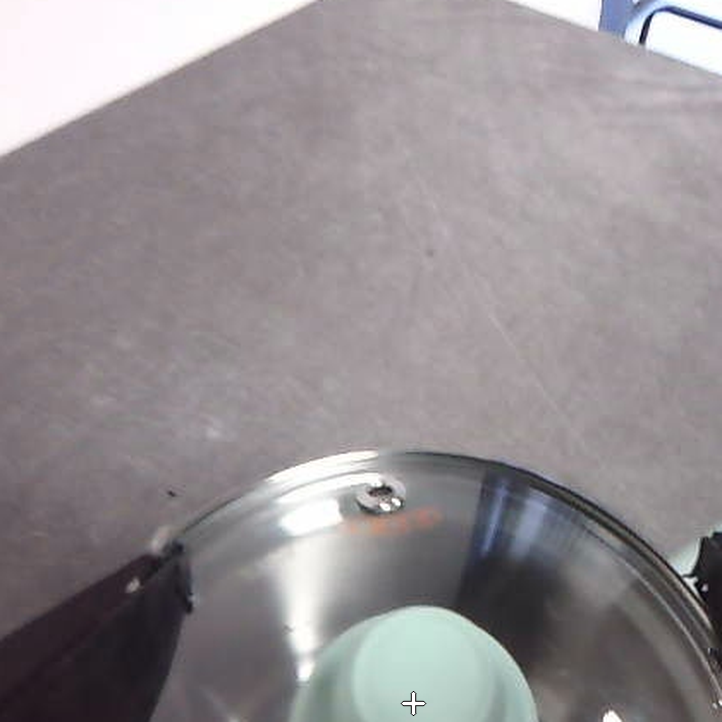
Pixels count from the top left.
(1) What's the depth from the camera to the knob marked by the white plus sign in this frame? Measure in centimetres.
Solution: About 13.4cm
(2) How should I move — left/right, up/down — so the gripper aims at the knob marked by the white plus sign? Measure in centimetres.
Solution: Left 0.7cm, then down 2.9cm
